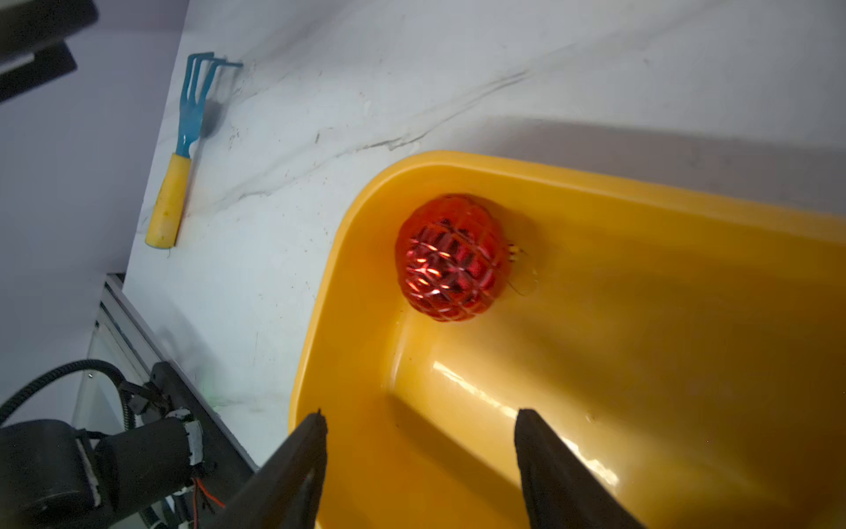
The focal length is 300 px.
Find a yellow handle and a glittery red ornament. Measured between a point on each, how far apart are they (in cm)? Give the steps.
Yellow handle: pixel (169, 205), depth ≈ 32.5 cm
Glittery red ornament: pixel (454, 257), depth ≈ 13.3 cm
Gap in the image plane ≈ 29.3 cm
Depth gap = 32.5 − 13.3 = 19.2 cm
Straight-line distance = √(gap in the image plane² + depth gap²) = √(29.3² + 19.2²) = 35.0 cm
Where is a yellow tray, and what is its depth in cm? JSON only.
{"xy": [347, 229], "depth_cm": 13.5}
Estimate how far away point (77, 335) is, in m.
0.437
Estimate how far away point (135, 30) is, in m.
0.370
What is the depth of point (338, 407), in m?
0.159
